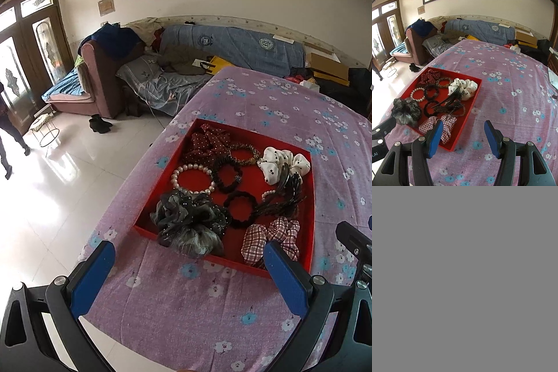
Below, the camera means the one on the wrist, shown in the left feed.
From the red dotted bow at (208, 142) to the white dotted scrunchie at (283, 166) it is 133 mm.
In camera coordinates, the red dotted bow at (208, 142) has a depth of 295 mm.
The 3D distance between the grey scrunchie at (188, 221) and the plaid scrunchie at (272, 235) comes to 110 mm.
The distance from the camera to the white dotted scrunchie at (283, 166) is 259 mm.
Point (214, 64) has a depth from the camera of 1273 mm.
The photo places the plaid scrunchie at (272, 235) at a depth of 199 mm.
